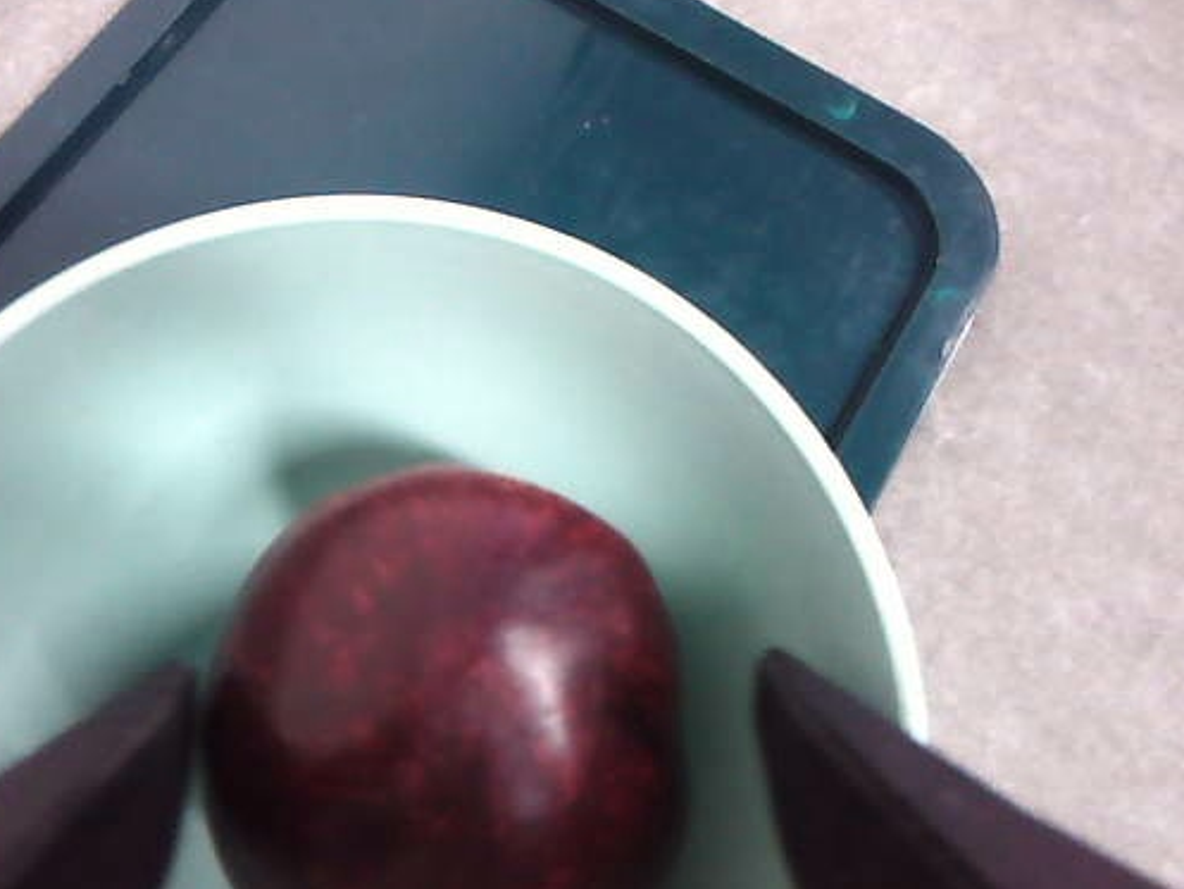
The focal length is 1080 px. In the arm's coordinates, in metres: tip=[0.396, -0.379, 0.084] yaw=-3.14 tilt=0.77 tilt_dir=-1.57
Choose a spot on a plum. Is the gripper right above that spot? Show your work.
Plum: at (441, 744)
Where the gripper would land: (488, 685)
Gap right in the picture: about -0.005 m
Gap up in the picture: about -0.008 m
Picture right, in the arm's axes = (cos(yaw), sin(yaw)) = (cos(-3.14), sin(-3.14)) = (-1.000, -0.002)
Picture up, in the arm's axes = (-sin(yaw), cos(yaw)) = (0.002, -1.000)
Move = gap right * picture right + gap up * picture up = -0.005 * (-1.000, -0.002) + (-0.008) * (0.002, -1.000) = (0.005, 0.008) m
Target = tip + move = (0.396, -0.379) + (0.005, 0.008) = (0.401, -0.371) m
Length of the move = sqrt(0.005^2 + 0.008^2) = 0.009 m
Lined up (within 0.02 m)? 0.009 < 0.02, so yes
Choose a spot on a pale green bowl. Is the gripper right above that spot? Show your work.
Pale green bowl: at (13, 473)
Where the gripper would land: (488, 685)
Gap right in the picture: about -0.061 m
Gap up in the picture: about 0.029 m
Picture right, in the arm's axes = (cos(yaw), sin(yaw)) = (cos(-3.14), sin(-3.14)) = (-1.000, -0.002)
Picture up, in the arm's axes = (-sin(yaw), cos(yaw)) = (0.002, -1.000)
Move = gap right * picture right + gap up * picture up = -0.061 * (-1.000, -0.002) + 0.029 * (0.002, -1.000) = (0.061, -0.029) m
Target = tip + move = (0.396, -0.379) + (0.061, -0.029) = (0.457, -0.408) m
Length of the move = sqrt(0.061^2 + (-0.029)^2) = 0.068 m
Lined up (within 0.02 m)? 0.068 >= 0.02, so no
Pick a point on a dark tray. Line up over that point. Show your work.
Dark tray: at (413, 70)
Where the gripper would land: (488, 685)
Gap right in the picture: about -0.014 m
Gap up in the picture: about 0.126 m
Picture right, in the arm's axes = (cos(yaw), sin(yaw)) = (cos(-3.14), sin(-3.14)) = (-1.000, -0.002)
Picture up, in the arm's axes = (-sin(yaw), cos(yaw)) = (0.002, -1.000)
Move = gap right * picture right + gap up * picture up = -0.014 * (-1.000, -0.002) + 0.126 * (0.002, -1.000) = (0.014, -0.126) m
Target = tip + move = (0.396, -0.379) + (0.014, -0.126) = (0.410, -0.505) m
Length of the move = sqrt(0.014^2 + (-0.126)^2) = 0.127 m
Already lined up (within 0.02 m)? 0.127 >= 0.02, so no
